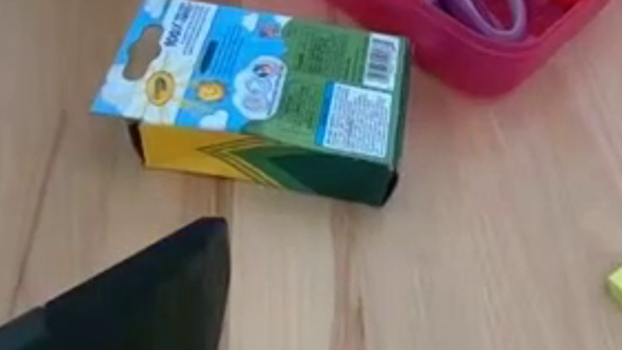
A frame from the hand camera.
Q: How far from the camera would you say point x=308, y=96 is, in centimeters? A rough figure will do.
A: 28 centimeters
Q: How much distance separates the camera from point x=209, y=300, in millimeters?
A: 99 millimeters
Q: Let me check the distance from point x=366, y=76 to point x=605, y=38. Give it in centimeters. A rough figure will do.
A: 15 centimeters
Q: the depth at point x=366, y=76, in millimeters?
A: 294 millimeters
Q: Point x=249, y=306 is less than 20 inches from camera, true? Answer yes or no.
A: yes
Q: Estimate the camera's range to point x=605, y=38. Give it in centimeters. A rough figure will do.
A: 36 centimeters
